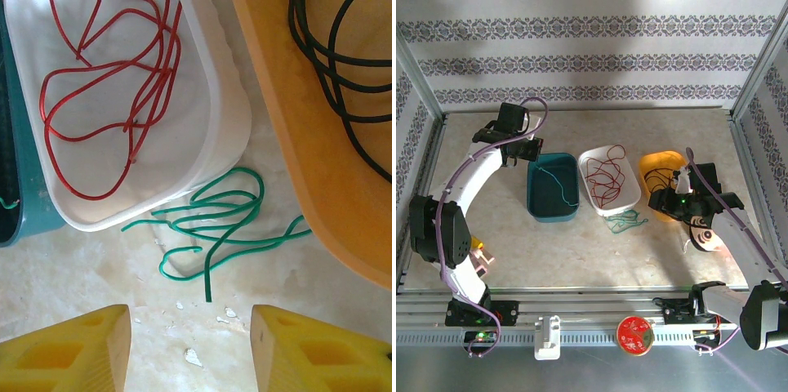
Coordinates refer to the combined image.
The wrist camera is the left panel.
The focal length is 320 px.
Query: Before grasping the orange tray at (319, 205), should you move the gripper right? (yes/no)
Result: yes
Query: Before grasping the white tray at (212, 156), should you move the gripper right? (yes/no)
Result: yes
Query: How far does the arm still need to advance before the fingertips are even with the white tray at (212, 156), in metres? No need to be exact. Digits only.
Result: 0.09
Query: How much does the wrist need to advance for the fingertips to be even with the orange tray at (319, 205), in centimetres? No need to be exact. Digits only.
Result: 5
